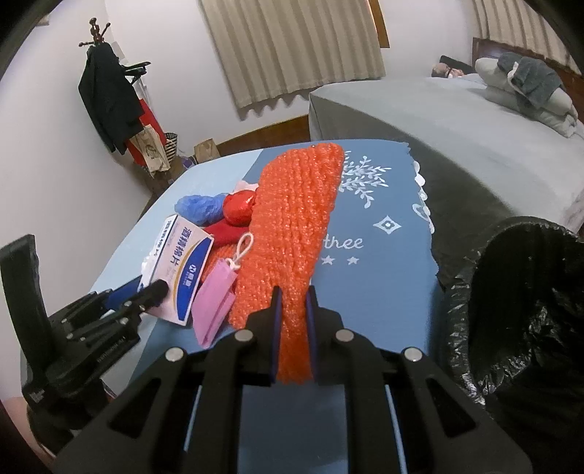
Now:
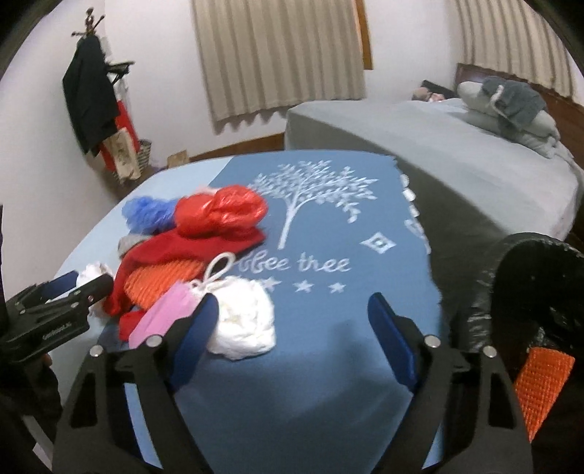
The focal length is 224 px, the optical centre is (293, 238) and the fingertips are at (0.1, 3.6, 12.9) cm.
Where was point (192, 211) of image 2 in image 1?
[237, 205]
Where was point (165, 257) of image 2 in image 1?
[218, 243]
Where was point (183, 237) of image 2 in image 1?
[232, 226]
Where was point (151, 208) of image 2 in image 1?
[201, 204]
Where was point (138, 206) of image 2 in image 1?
[190, 203]
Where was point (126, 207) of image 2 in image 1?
[178, 205]
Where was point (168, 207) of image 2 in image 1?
[215, 202]
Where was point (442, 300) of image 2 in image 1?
[438, 272]
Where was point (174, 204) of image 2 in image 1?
[220, 199]
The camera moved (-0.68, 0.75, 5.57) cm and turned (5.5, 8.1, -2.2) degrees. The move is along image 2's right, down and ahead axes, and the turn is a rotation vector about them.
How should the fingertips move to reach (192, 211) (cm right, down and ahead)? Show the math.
Same point in image 1: (237, 205)
Lens distortion: too large to triangulate
Depth ≈ 17.9 cm
Right of the camera ≈ -8.8 cm
Down from the camera ≈ -2.4 cm
Offset = (right, down, depth) − fingertips = (-8.8, -2.4, 17.9) − (0.1, 3.6, 12.9) = (-8.9, -6.0, 5.0) cm
Between the fingers? no
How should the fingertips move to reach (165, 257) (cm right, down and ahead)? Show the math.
Same point in image 1: (218, 243)
Lens distortion: too large to triangulate
Depth ≈ 17.8 cm
Right of the camera ≈ -11.6 cm
Down from the camera ≈ 1.7 cm
Offset = (right, down, depth) − fingertips = (-11.6, 1.7, 17.8) − (0.1, 3.6, 12.9) = (-11.7, -1.9, 4.9) cm
Between the fingers? no
